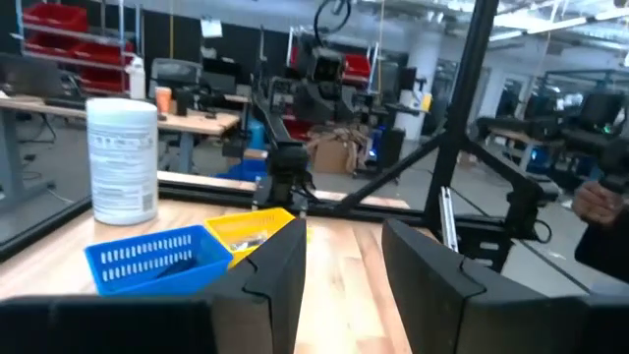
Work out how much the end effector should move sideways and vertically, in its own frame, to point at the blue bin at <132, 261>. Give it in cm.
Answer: left 26.6 cm / down 19.8 cm
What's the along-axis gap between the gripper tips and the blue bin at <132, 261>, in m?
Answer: 0.273 m
